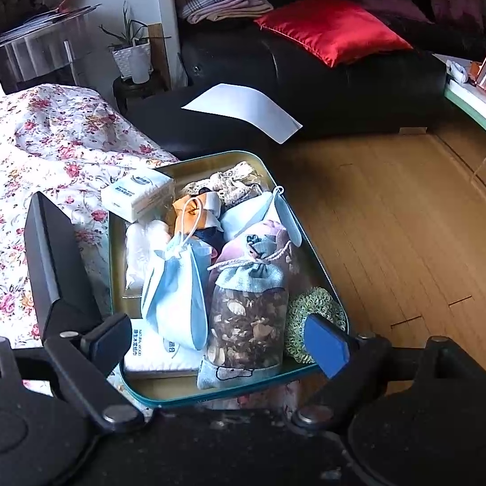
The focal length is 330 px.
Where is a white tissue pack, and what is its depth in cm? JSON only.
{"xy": [138, 195], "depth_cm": 35.4}
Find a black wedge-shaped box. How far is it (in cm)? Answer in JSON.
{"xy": [58, 264], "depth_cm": 27.2}
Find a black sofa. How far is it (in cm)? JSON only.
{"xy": [323, 77], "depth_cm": 89.7}
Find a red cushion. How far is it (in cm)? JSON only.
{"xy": [332, 30], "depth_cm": 86.6}
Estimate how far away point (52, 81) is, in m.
0.83
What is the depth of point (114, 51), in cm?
94.9
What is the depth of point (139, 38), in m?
1.00
